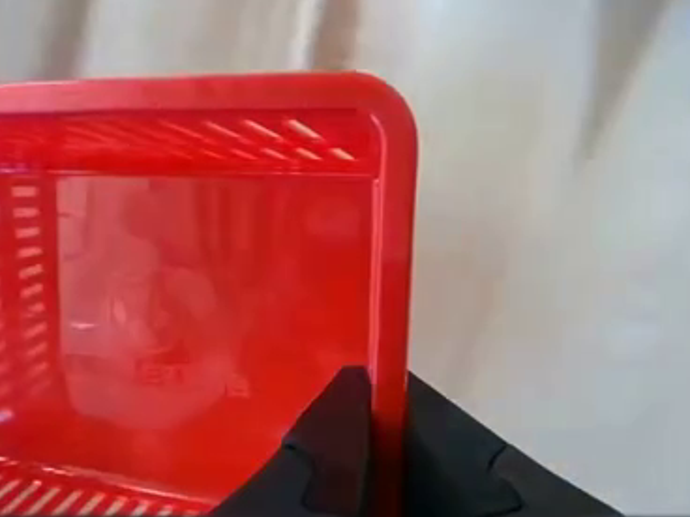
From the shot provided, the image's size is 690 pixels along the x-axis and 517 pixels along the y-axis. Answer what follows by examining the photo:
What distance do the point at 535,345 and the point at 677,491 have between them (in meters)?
0.080

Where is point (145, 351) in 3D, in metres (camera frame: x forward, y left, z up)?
(0.177, 0.059, -0.028)

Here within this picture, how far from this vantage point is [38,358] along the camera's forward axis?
0.183 metres

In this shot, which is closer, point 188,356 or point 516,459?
point 516,459

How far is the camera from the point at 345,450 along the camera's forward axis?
71mm

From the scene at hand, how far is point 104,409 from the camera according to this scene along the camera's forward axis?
18.1 centimetres

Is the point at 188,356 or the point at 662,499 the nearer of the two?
the point at 188,356

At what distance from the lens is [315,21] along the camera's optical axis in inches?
9.27

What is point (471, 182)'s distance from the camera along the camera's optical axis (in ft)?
0.766

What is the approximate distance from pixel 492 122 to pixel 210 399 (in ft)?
0.470

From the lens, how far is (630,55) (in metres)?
0.224

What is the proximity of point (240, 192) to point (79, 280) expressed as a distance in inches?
2.29

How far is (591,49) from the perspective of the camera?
22.6 cm

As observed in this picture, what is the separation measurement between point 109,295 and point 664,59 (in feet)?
0.678

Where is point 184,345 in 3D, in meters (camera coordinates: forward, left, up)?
(0.174, 0.047, -0.025)

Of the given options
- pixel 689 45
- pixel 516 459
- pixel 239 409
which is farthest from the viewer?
pixel 689 45

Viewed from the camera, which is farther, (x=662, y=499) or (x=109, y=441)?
(x=662, y=499)

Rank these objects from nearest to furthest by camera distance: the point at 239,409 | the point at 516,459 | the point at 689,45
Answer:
the point at 516,459 → the point at 239,409 → the point at 689,45

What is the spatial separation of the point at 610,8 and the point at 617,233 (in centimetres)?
8.1

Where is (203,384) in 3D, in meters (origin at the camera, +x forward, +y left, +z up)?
(0.174, 0.041, -0.037)

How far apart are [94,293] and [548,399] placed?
0.170 m

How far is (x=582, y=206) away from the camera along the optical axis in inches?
9.04

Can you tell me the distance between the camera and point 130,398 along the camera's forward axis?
179 millimetres
